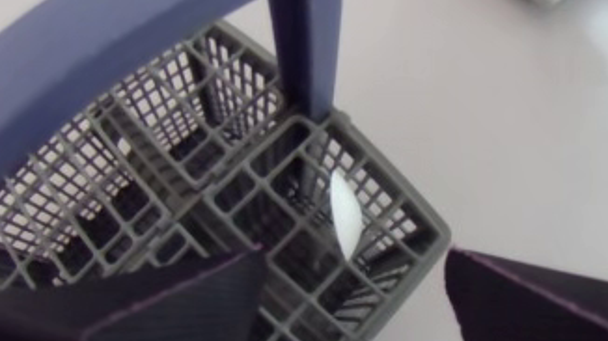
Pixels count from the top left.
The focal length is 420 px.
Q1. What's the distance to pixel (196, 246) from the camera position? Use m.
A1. 0.136 m

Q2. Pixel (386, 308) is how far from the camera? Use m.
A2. 0.132 m

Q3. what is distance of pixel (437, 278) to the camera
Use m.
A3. 0.253 m

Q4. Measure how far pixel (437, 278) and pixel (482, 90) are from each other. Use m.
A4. 0.150 m

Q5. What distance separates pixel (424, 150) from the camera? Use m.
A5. 0.281 m

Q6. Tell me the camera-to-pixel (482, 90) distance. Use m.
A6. 0.301 m

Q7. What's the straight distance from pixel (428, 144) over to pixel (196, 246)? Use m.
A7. 0.196 m

